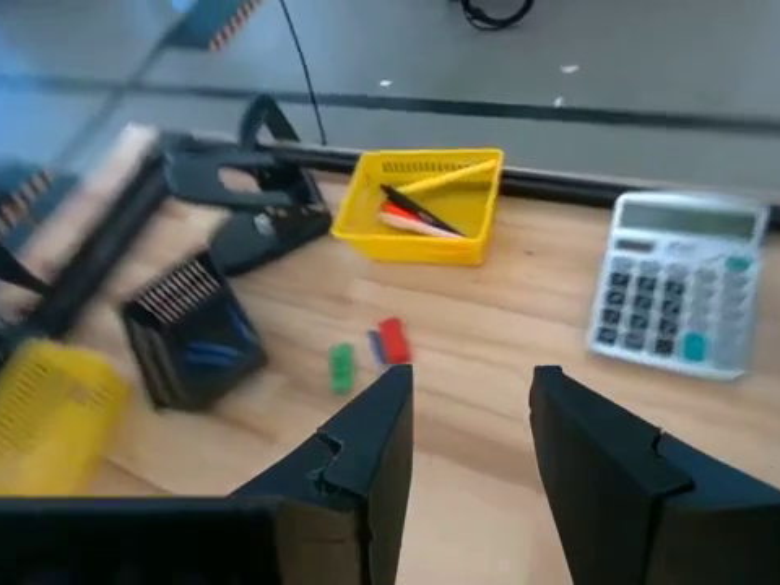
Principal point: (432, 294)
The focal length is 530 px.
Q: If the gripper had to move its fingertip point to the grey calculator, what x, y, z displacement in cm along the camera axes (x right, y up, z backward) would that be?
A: [19.2, 1.7, -31.7]
